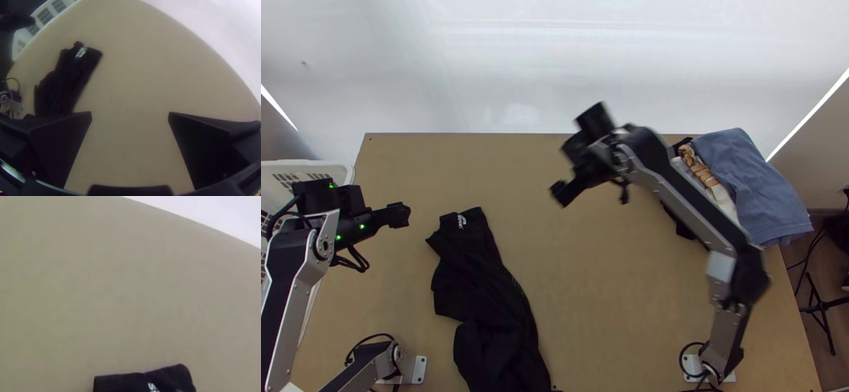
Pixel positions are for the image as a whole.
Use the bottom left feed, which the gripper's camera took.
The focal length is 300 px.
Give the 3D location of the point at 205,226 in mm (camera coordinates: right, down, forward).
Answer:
(137, -123, 522)

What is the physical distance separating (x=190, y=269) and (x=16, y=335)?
0.268m

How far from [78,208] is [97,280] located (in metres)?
0.129

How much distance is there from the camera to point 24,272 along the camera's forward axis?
0.334 metres

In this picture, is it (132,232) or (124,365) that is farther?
(132,232)

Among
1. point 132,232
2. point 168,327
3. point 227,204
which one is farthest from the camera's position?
point 227,204

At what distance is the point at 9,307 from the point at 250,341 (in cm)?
33.0

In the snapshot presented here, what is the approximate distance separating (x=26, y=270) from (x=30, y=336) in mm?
85

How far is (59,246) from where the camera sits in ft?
1.227

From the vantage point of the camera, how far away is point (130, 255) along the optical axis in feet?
1.340

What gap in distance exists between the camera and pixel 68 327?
1.042 feet

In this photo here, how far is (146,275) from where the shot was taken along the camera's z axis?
15.75 inches

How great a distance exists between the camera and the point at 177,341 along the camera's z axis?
36.2cm

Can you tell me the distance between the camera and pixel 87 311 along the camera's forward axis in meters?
0.337

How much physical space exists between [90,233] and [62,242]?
0.154 ft

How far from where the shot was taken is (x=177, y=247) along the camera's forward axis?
45.7 centimetres

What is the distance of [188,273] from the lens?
435 mm

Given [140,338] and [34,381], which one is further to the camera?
[140,338]

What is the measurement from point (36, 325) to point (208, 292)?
24.9 centimetres

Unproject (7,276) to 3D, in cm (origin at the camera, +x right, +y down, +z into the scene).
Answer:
(-14.0, -2.2, 32.3)

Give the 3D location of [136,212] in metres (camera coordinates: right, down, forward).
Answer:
(0.011, -0.129, 0.467)

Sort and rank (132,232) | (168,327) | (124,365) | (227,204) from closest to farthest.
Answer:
1. (124,365)
2. (168,327)
3. (132,232)
4. (227,204)
